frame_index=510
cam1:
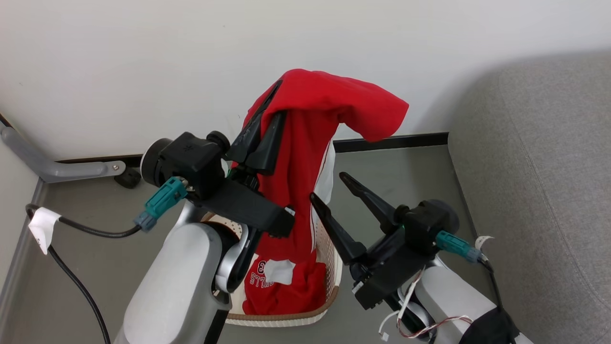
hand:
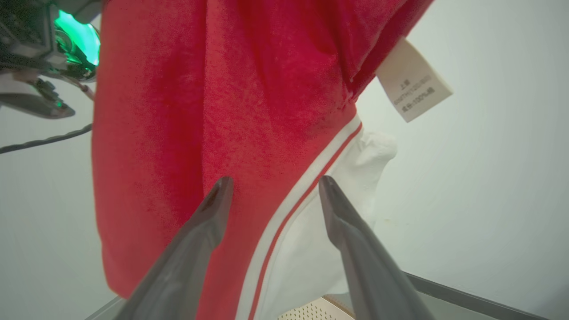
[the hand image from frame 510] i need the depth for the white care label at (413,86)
4.8 in
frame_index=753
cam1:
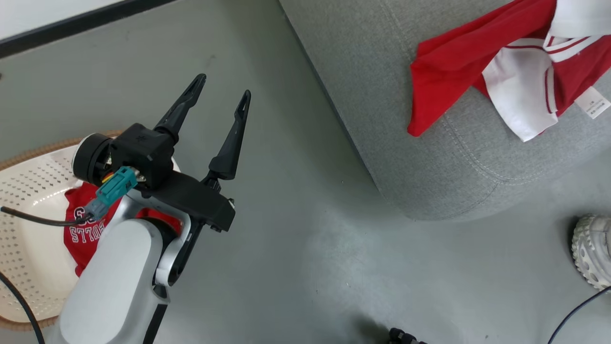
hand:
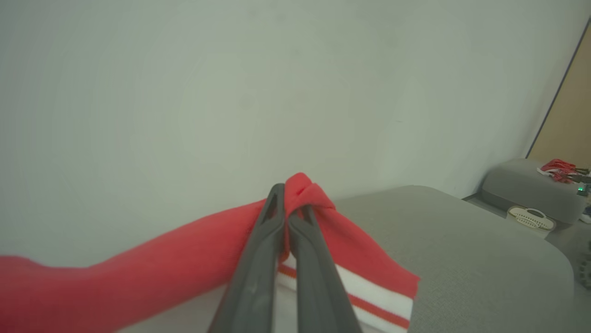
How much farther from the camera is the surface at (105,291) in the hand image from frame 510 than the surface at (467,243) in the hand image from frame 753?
6.0 in
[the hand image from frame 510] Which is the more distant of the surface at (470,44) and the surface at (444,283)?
the surface at (444,283)
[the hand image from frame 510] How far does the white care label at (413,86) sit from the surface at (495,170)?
17.0 in
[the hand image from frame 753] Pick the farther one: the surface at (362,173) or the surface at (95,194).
the surface at (362,173)
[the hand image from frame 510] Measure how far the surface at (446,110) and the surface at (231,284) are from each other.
19.1 in
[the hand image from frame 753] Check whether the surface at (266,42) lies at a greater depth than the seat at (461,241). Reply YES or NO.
NO
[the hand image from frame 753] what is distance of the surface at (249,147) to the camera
19.7 in
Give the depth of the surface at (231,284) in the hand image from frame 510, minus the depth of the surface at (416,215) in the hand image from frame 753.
-18.9 in
